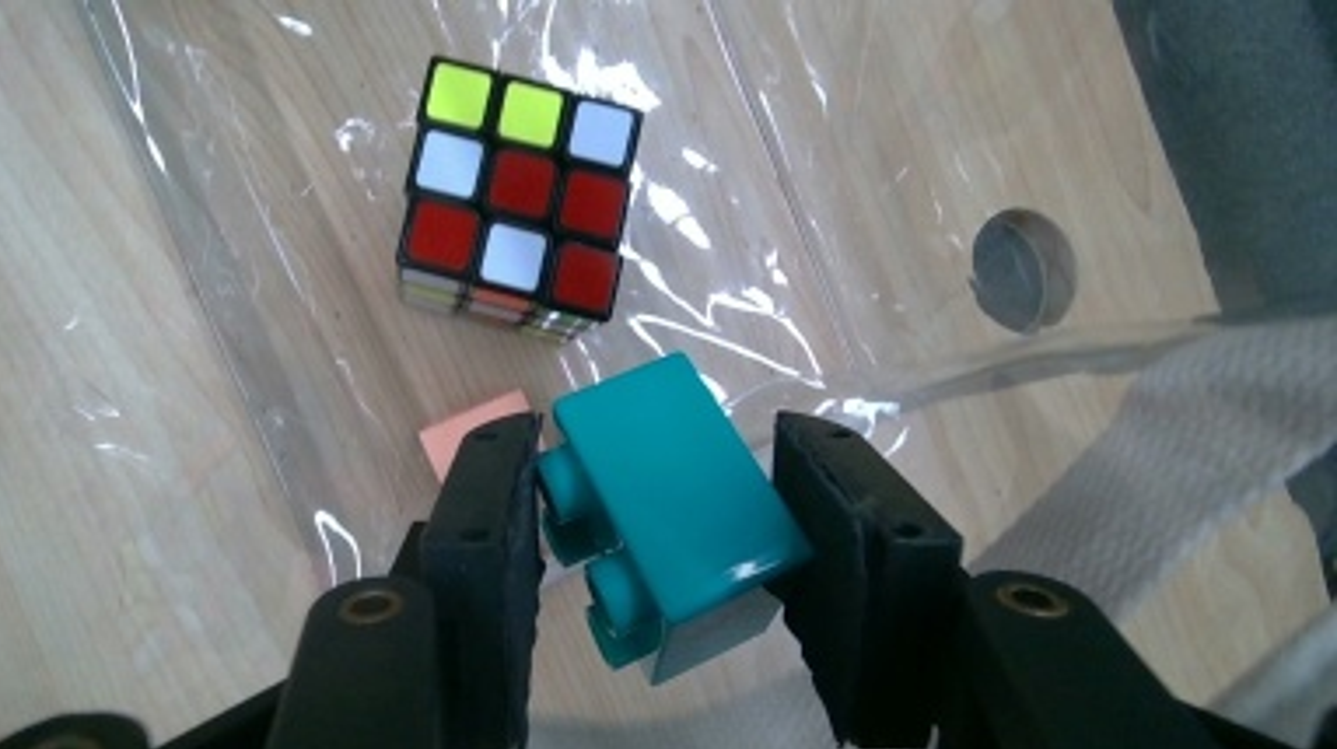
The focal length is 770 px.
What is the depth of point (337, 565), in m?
0.235
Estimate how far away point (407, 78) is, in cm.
24.4
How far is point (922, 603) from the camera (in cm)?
7.2
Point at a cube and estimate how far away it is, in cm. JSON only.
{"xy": [526, 148], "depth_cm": 19.3}
